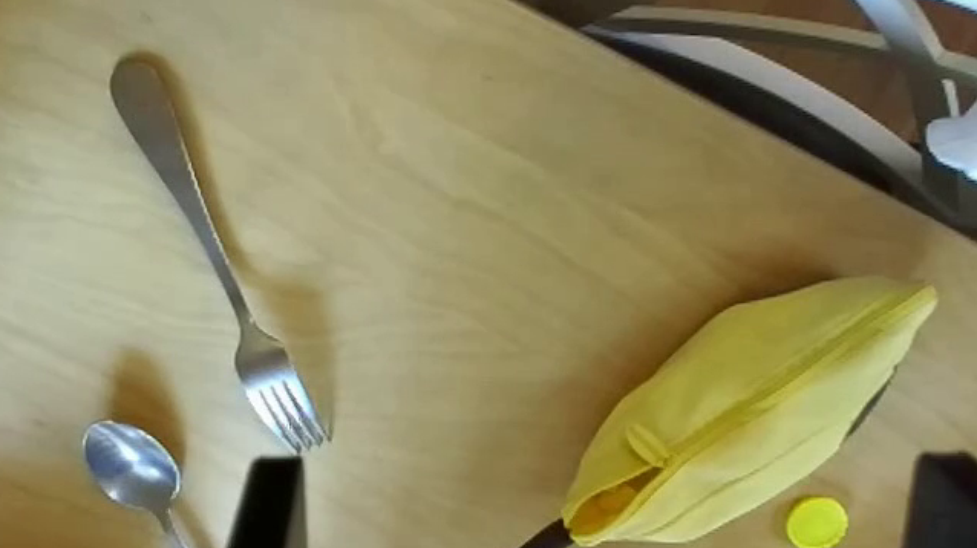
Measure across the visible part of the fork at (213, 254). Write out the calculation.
Real size ≈ 21.3 cm
Edge pixels: (124, 58), (303, 452)
Apparent size = √((303 - 124)² + (452 - 58)²) = 433 px
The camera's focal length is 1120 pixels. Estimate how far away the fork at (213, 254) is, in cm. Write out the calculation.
Distance = focal length · real size / apparent size = 1120 · 21.3 / 433 = 55.1 cm
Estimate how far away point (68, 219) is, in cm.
53.4
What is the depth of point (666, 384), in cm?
55.5
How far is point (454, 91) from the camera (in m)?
0.517
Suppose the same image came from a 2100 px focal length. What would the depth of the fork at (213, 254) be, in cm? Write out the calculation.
Distance = focal length · real size / apparent size = 2100 · 21.3 / 433 = 103.3 cm
